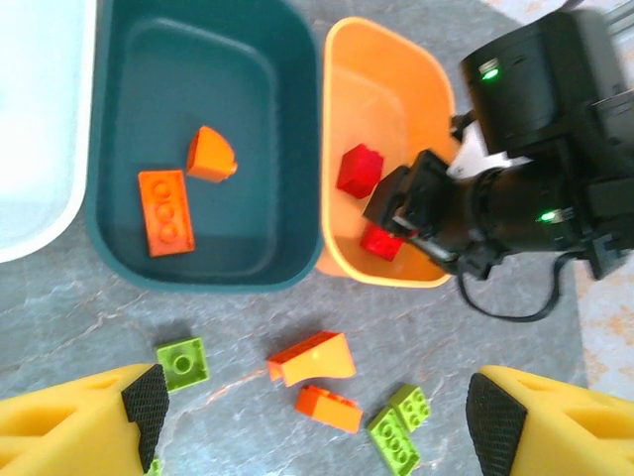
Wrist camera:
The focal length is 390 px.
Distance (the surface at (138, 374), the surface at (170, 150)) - 26.9 centimetres
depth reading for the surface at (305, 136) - 33.4 centimetres
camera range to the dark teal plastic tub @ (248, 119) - 35.8 centimetres
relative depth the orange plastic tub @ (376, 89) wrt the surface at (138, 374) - 35.9 centimetres
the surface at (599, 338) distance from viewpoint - 61.6 centimetres
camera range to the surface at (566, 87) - 19.0 centimetres
